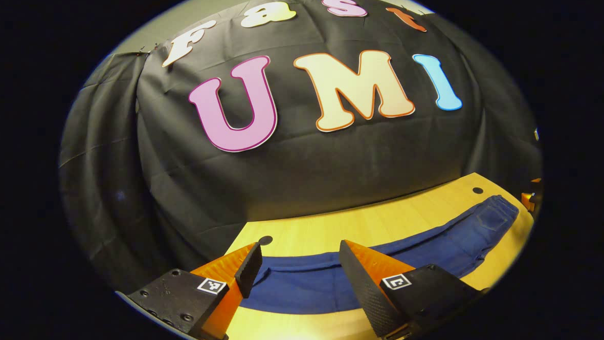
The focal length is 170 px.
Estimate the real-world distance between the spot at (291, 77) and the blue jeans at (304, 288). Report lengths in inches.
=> That's roughly 28 inches.
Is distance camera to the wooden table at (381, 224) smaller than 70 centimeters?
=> yes
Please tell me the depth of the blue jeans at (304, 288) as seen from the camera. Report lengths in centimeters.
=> Somewhere near 34 centimeters.
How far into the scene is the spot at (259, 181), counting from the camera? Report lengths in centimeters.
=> Approximately 64 centimeters.
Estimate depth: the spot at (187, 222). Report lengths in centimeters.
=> That's 79 centimeters.
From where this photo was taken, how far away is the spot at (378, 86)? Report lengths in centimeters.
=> Around 45 centimeters.
